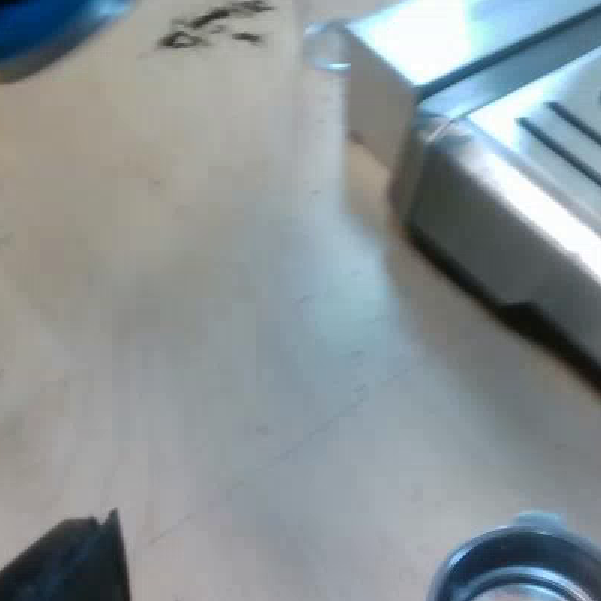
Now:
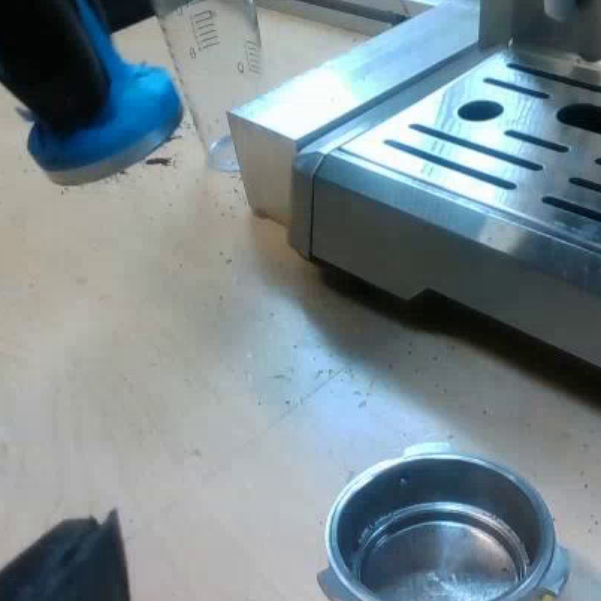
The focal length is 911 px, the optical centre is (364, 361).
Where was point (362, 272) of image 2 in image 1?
[460, 258]
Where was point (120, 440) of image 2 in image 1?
[187, 396]
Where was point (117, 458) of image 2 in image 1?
[183, 417]
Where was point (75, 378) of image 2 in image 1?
[145, 309]
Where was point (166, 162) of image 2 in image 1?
[255, 40]
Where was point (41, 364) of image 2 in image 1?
[110, 282]
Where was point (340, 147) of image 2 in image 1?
[467, 114]
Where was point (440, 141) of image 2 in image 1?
[577, 132]
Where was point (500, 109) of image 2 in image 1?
out of view
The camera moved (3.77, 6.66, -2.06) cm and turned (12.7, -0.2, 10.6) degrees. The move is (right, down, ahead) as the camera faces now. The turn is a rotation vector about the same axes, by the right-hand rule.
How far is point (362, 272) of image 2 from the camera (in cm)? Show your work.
Same point in image 1: (460, 258)
Lens distortion: small
Without the rotation = (460, 258) rotated by (-12.7, 0.2, -10.6) degrees = (461, 443)
Parallax in y = 443 - 272 = 171 px
Pixels from centre = 443 - 361 = 82 px
Depth = (focal length * move down - pixels from centre * move ahead) / parallax = (911 * 6.66 - 82 * (-2.06)) / 171 = (6067.26 - (-168.92)) / 171 = 6236.18 / 171 = 36.5 cm
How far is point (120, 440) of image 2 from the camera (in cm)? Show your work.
Same point in image 1: (187, 396)
Lens distortion: small
Without the rotation = (187, 396) rotated by (-12.7, 0.2, -10.6) degrees = (213, 636)
Parallax in y = 636 - 440 = 196 px
Pixels from centre = 636 - 361 = 275 px
Depth = (focal length * move down - pixels from centre * move ahead) / parallax = (911 * 6.66 - 275 * (-2.06)) / 196 = (6067.26 - (-566.5)) / 196 = 6633.76 / 196 = 33.8 cm
